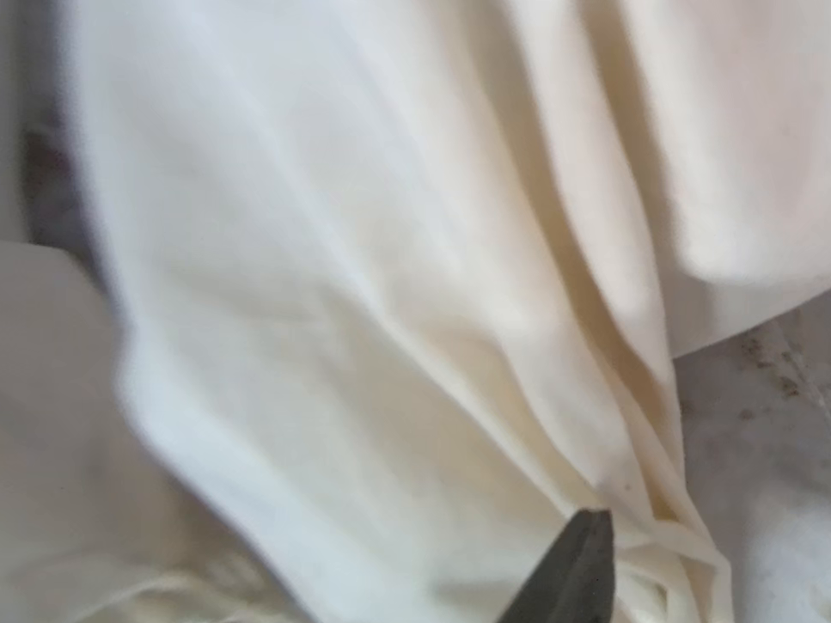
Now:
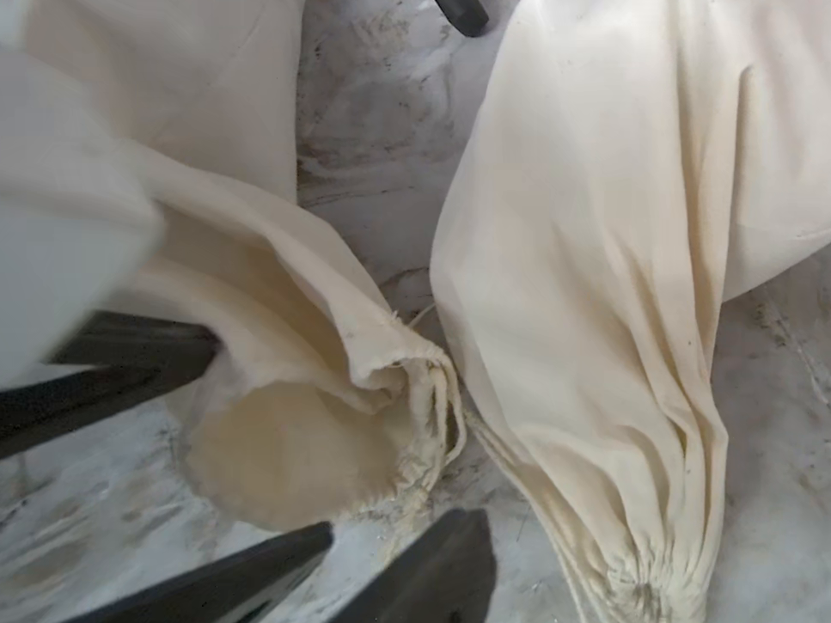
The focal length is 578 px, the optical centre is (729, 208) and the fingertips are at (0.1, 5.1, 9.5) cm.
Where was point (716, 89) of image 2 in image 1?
[525, 28]
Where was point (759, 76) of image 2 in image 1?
out of view
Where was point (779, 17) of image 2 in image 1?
out of view
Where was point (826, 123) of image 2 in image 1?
out of view
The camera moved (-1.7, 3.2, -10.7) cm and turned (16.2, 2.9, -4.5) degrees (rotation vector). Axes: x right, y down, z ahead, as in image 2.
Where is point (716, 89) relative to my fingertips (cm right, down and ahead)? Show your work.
Same point in image 1: (525, 28)
Lens distortion: small
Without the rotation = (525, 28) rotated by (-16.2, -2.9, 4.5) degrees = (510, 179)
Disparity in x = 510 - 716 = -206 px
Pixels from centre = 510 - 729 = -219 px
Depth = (focal length * move right - pixels from centre * move ahead) / disparity = (578 * (-1.7) - (-219) * (-10.7)) / (-206) = (-982.6 - 2343.3) / (-206) = -3325.9 / (-206) = 16.1 cm
Right of the camera ≈ -0.4 cm
Down from the camera ≈ -3.1 cm
From the fingertips = (right, down, depth) - fingertips = (-0.4, -3.1, 16.1) - (0.1, 5.1, 9.5) = (-0.5, -8.2, 6.6) cm
Is that point where the fingertips would close? no
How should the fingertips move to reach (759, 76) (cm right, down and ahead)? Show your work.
Same point in image 1: out of view, so can't triangulate
Depth ≈ 17.2 cm
Right of the camera ≈ 0.9 cm
Down from the camera ≈ -3.7 cm
From the fingertips = (right, down, depth) - fingertips = (0.9, -3.7, 17.2) - (0.1, 5.1, 9.5) = (0.8, -8.8, 7.7) cm
Is that point where the fingertips would close? no
